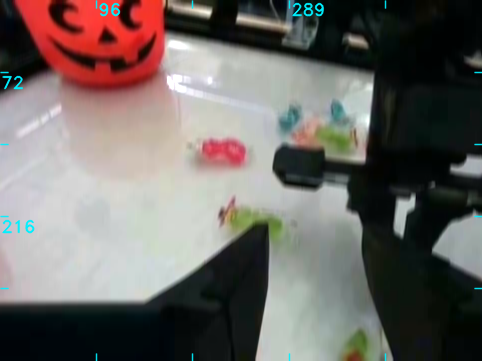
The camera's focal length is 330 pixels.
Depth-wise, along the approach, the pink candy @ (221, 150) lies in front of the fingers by 23.0 cm.
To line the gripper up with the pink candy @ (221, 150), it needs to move 8.1 cm to the left.
